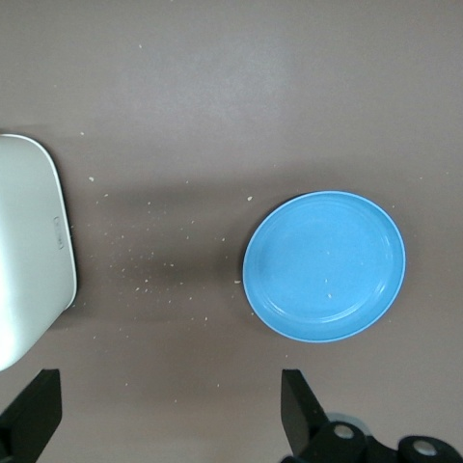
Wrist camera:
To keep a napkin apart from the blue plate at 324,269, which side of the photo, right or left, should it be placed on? left
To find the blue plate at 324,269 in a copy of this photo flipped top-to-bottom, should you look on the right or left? right
